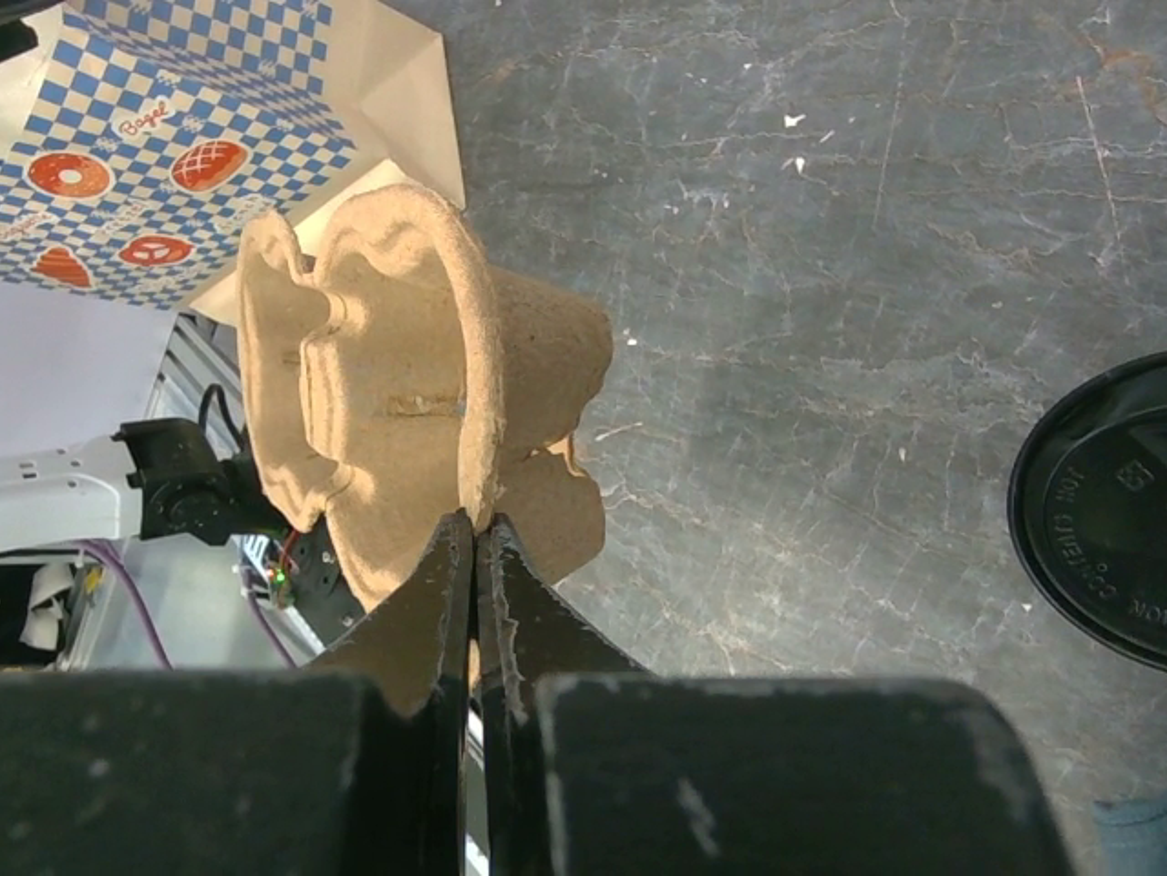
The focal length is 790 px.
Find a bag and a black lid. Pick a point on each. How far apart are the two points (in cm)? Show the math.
Bag: at (190, 114), depth ≈ 44.7 cm
Black lid: at (1135, 482), depth ≈ 21.2 cm
Offset in the image plane ≈ 39.7 cm
Depth offset = 44.7 − 21.2 = 23.5 cm
Straight-line distance = √(offset in the image plane² + depth offset²) = √(39.7² + 23.5²) = 46.1 cm
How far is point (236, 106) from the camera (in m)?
0.451
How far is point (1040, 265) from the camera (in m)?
0.332
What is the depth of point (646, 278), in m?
0.466
